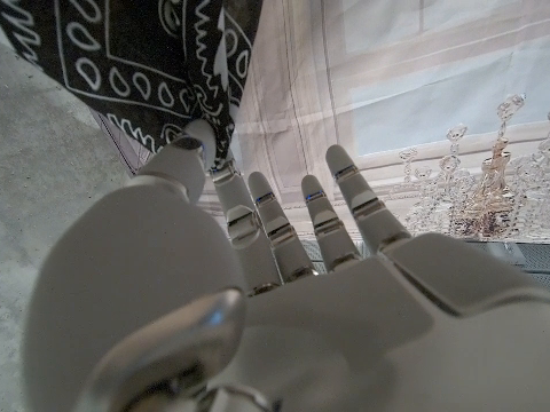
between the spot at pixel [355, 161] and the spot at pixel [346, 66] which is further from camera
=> spot at pixel [355, 161]
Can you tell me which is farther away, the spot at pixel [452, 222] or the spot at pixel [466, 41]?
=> spot at pixel [452, 222]
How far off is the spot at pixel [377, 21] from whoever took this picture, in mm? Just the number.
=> 283
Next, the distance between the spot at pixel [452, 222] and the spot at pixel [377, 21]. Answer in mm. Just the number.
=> 293
